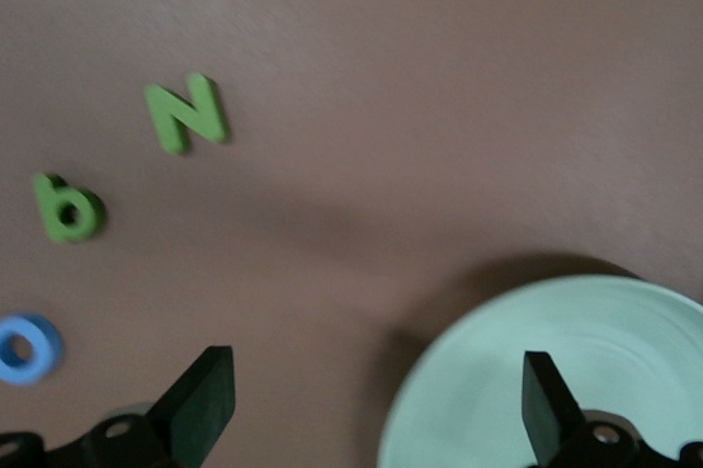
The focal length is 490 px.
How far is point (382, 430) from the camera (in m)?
0.26
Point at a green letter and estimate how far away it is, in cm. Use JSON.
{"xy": [173, 113], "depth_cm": 22.7}
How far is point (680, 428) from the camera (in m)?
0.26
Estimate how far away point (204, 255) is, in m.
0.24
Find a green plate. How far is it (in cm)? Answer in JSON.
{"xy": [641, 354], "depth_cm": 25.1}
